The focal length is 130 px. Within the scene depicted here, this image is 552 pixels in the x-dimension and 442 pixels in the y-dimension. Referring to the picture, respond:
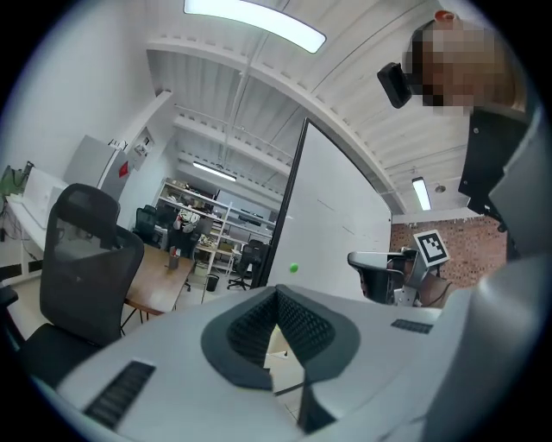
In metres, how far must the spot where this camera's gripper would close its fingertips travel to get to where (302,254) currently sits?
0.405

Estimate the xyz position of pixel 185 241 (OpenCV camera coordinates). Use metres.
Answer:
(-1.578, 0.384, 1.940)

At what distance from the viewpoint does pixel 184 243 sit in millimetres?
1947

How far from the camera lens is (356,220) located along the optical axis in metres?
0.735

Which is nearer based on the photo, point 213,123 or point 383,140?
point 383,140

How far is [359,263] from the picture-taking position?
23.0 cm

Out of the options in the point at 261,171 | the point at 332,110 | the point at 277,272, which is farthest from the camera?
the point at 261,171

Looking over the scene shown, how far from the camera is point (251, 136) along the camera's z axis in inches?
101.45

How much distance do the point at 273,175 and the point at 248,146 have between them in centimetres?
136.7

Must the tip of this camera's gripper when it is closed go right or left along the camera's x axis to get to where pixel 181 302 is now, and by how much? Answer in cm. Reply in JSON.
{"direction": "left", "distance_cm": 154.9}

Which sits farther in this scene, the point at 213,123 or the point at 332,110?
the point at 213,123

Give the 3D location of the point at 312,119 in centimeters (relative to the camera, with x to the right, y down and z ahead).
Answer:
(58.9, -166.5, 183.7)

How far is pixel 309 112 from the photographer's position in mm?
1726

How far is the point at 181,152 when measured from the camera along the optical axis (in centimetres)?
366.2

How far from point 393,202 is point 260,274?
4.450 meters

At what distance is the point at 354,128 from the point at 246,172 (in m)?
3.419

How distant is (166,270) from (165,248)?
154.4cm

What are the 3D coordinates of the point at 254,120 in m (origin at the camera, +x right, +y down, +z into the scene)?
(-0.446, -1.874, 2.117)

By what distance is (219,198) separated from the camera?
5126mm

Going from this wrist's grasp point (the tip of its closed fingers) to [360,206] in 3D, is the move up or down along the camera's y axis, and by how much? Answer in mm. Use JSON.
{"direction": "up", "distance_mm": 133}

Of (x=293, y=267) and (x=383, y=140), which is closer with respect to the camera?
(x=293, y=267)

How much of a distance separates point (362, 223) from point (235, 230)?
17.669 feet

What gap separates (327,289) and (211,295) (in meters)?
2.567

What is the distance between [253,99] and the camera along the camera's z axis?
1.686 m

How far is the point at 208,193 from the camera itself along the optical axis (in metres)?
5.329

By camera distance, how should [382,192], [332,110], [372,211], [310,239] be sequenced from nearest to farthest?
[310,239] → [372,211] → [332,110] → [382,192]

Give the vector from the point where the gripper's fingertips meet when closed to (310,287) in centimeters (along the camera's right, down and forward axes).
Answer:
(13.4, 24.1, 39.9)
